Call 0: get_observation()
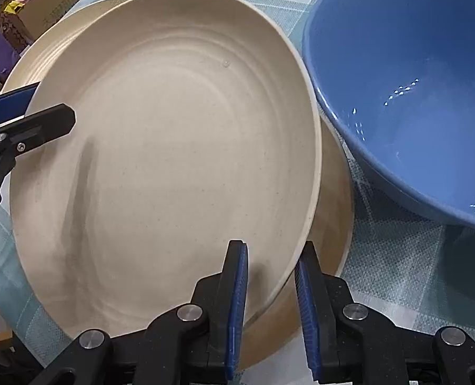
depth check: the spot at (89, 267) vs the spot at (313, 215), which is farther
spot at (89, 267)
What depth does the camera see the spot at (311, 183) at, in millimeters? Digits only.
113
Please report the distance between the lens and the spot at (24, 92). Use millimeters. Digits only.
174
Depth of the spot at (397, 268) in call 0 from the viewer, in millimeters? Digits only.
161
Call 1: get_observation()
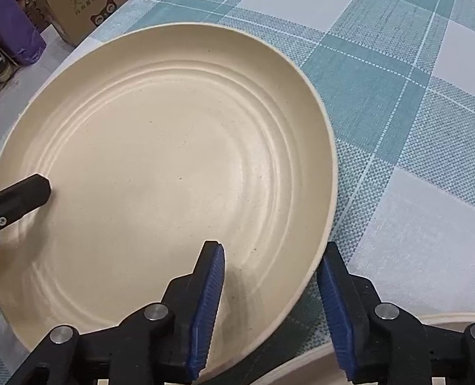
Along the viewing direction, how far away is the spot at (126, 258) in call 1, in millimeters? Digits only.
151
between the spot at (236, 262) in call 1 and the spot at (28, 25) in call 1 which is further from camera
spot at (28, 25) in call 1
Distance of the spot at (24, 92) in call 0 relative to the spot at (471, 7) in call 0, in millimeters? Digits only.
298
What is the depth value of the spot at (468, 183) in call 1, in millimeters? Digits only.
134
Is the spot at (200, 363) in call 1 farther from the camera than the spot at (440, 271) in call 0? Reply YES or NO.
NO
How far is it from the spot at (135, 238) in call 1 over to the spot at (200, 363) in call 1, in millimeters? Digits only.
93
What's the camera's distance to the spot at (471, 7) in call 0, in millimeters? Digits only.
139
